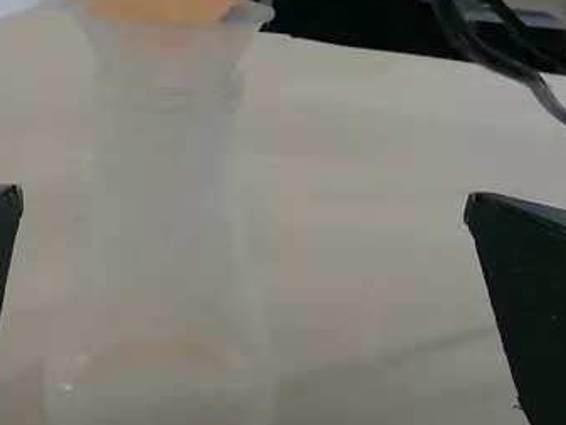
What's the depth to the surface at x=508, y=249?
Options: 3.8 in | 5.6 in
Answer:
3.8 in
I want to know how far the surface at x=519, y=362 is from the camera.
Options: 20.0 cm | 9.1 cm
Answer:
9.1 cm
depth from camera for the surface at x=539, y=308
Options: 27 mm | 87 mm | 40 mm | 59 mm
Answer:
87 mm
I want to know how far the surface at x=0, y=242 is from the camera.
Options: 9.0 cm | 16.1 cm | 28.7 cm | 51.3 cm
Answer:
9.0 cm
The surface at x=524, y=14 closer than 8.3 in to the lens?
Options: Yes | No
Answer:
No
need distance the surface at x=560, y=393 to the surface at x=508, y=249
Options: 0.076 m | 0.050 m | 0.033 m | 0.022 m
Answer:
0.022 m
